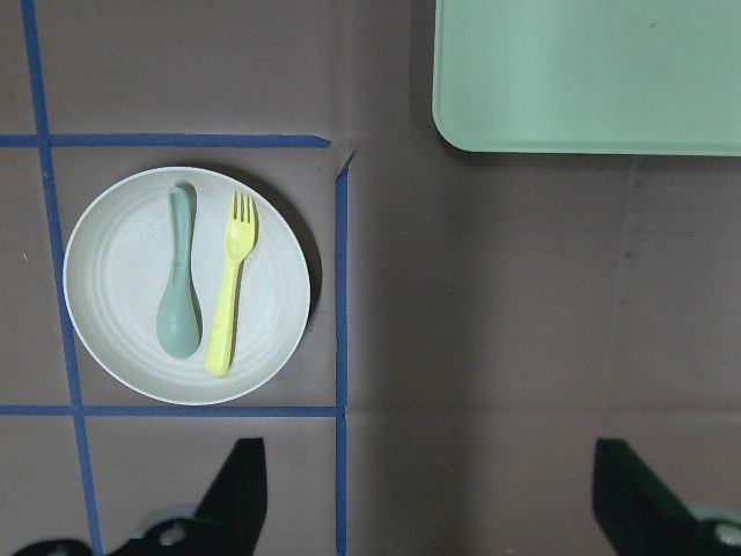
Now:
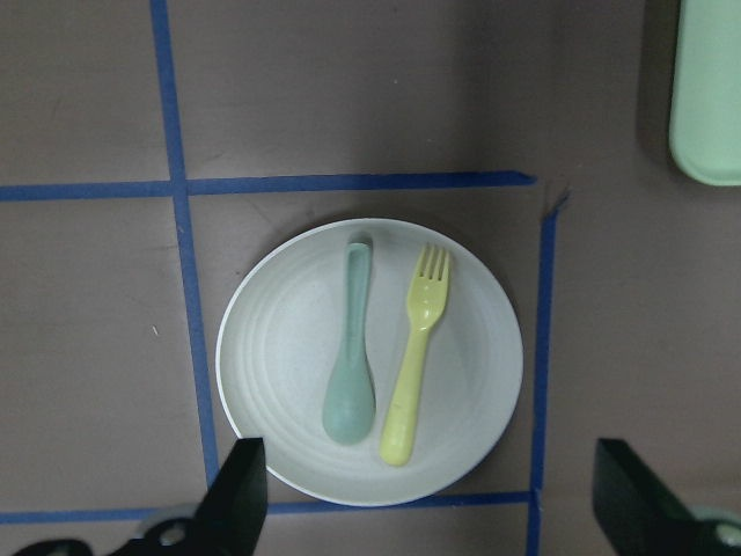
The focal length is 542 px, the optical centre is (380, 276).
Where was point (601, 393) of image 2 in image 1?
[391, 325]
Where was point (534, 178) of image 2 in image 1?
[328, 142]
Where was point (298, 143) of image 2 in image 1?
[135, 107]
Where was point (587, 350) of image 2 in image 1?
[377, 287]
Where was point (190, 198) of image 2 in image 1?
[52, 149]
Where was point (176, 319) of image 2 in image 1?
[42, 246]
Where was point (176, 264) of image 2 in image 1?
[41, 201]
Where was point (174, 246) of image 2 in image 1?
[39, 186]
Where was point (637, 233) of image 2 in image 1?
[412, 191]
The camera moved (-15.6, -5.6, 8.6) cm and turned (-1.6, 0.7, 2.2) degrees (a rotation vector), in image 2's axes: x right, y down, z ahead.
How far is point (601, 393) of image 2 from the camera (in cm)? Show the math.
Match in image 1: (391, 325)
Lens distortion: small
With the camera's turn undone = (391, 325) rotated by (1.6, -0.7, -2.2) degrees = (386, 309)
Shift in x = 386 - 601 = -215 px
Pixels from centre = 386 - 380 = 6 px
Depth = (focal length * move right - pixels from centre * move ahead) / shift = (542 * (-15.6) - 6 * 8.6) / (-215) = (-8455.2 - 51.6) / (-215) = -8506.8 / (-215) = 39.6 cm
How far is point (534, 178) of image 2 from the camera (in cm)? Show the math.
Match in image 1: (328, 142)
Lens distortion: small
With the camera's turn undone = (328, 142) rotated by (1.6, -0.7, -2.2) degrees = (315, 128)
Shift in x = 315 - 534 = -219 px
Pixels from centre = 315 - 380 = -65 px
Depth = (focal length * move right - pixels from centre * move ahead) / shift = (542 * (-15.6) - (-65) * 8.6) / (-219) = (-8455.2 - (-559)) / (-219) = -7896.2 / (-219) = 36.1 cm
